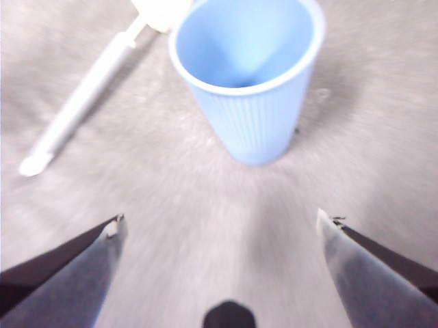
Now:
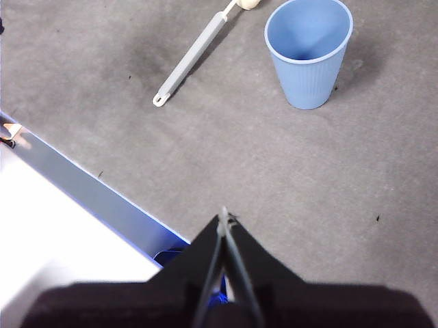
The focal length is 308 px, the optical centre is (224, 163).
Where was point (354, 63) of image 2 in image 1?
[317, 94]
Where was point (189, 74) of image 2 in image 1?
[82, 122]
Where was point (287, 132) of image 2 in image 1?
[234, 202]
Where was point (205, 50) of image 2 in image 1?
[107, 89]
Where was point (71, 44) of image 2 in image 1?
out of view
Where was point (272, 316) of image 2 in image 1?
on the gripper
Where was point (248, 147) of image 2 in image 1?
[174, 233]
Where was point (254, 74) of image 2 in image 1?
[179, 117]
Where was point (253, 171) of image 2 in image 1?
[184, 275]
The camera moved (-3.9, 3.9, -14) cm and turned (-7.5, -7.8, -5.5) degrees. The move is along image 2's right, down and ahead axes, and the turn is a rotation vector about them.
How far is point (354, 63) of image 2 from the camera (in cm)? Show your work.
In image 1: (317, 94)
Lens distortion: small
Corrected for the turn = (317, 94) rotated by (7.5, 7.8, 5.5) degrees = (379, 57)
Disparity in x = 379 − 354 = 25 px
Pixels from centre = 379 − 224 = 155 px
Depth = (focal length × move right − pixels from centre × move ahead) / disparity = (308 × (-3.9) − 155 × (-14)) / 25 = (-1201.2 − (-2170)) / 25 = 968.8 / 25 = 38.8 cm
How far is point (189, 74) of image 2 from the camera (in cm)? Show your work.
In image 1: (82, 122)
Lens distortion: small
Corrected for the turn = (82, 122) rotated by (7.5, 7.8, 5.5) degrees = (133, 72)
Disparity in x = 133 − 189 = -56 px
Pixels from centre = 133 − 224 = -91 px
Depth = (focal length × move right − pixels from centre × move ahead) / disparity = (308 × (-3.9) − (-91) × (-14)) / (-56) = (-1201.2 − 1274) / (-56) = -2475.2 / (-56) = 44.2 cm
